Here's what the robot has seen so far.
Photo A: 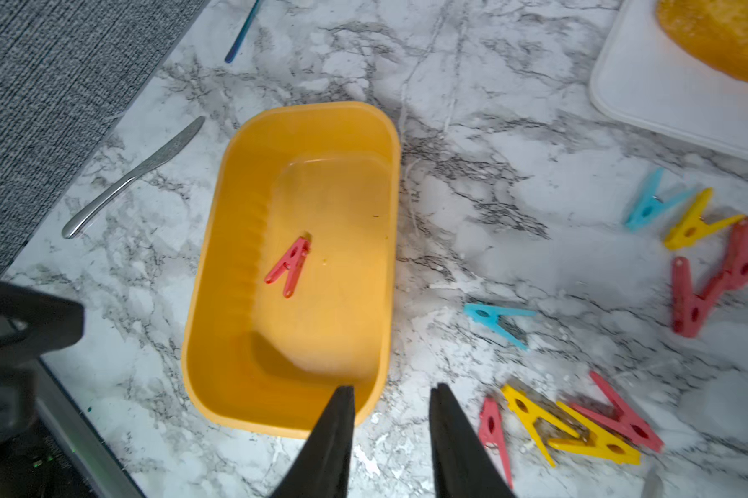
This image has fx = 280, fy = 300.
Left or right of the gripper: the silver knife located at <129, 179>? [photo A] I'd say left.
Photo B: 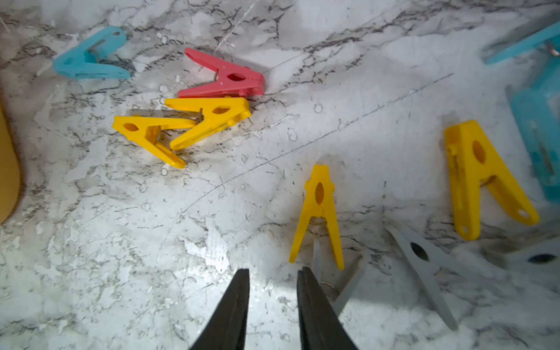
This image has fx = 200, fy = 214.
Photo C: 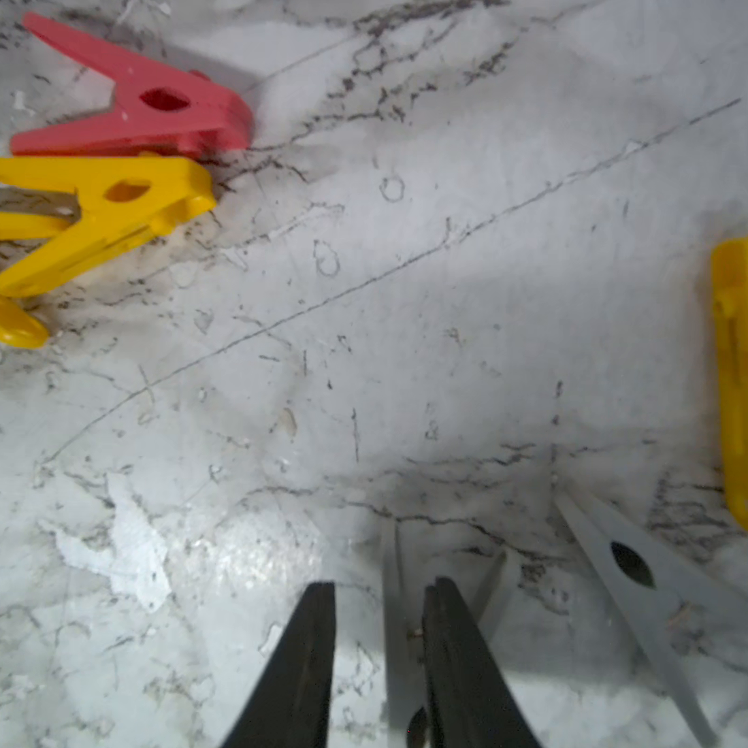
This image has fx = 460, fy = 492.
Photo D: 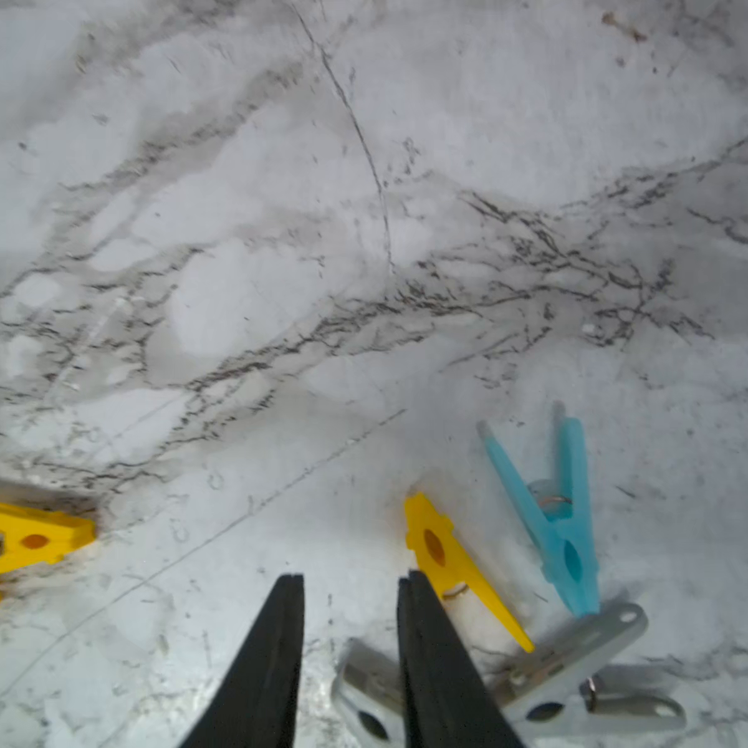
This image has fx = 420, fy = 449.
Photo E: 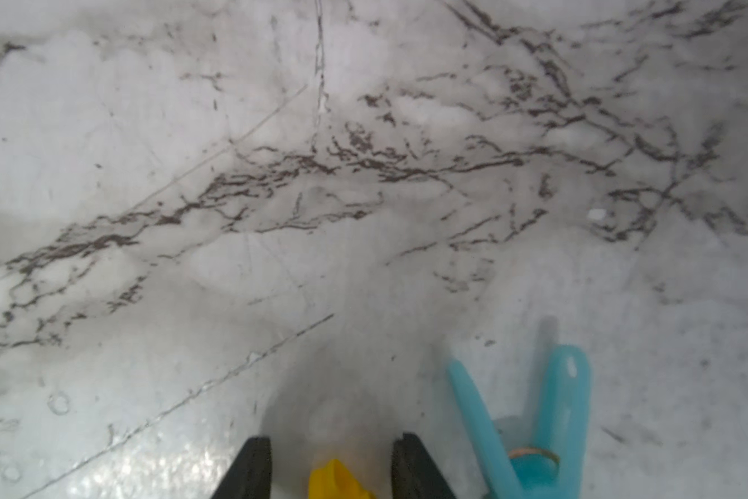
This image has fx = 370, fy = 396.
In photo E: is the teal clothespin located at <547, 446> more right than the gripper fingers Yes.
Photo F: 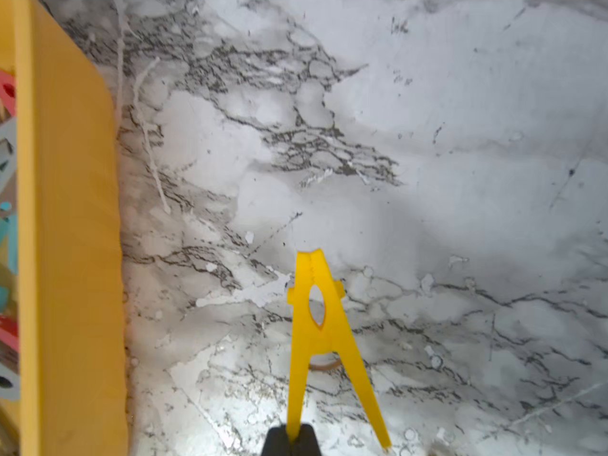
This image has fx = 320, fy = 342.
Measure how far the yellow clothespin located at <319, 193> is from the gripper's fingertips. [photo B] 1.9 inches away.
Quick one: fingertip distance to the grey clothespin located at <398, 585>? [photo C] That's about 0.6 inches.
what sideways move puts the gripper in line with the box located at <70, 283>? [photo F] I'd say 3.1 inches to the left.
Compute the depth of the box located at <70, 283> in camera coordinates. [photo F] Roughly 4.5 inches.
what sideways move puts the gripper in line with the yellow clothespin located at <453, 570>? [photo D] About 1.3 inches to the right, I think.
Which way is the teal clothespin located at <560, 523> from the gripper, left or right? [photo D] Right for the teal clothespin located at <560, 523>.
